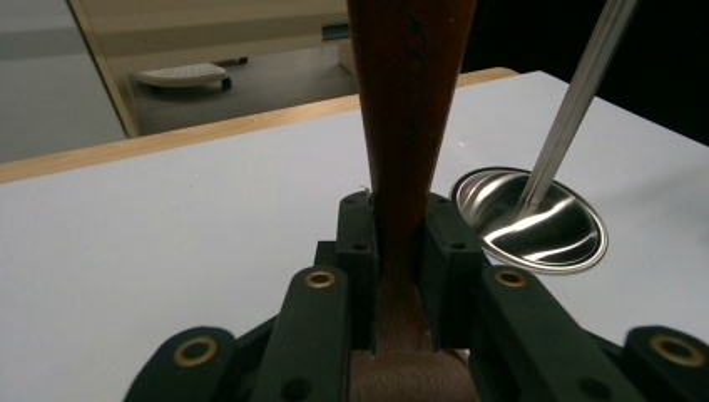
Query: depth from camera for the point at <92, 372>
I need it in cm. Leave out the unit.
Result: 22.5
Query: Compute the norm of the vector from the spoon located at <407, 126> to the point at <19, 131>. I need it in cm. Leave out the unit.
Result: 157.2
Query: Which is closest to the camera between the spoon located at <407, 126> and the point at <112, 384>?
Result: spoon located at <407, 126>
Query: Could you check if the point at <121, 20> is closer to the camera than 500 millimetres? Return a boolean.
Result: False
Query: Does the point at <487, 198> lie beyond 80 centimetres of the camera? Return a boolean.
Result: False
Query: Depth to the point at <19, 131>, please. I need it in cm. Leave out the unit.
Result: 117.4
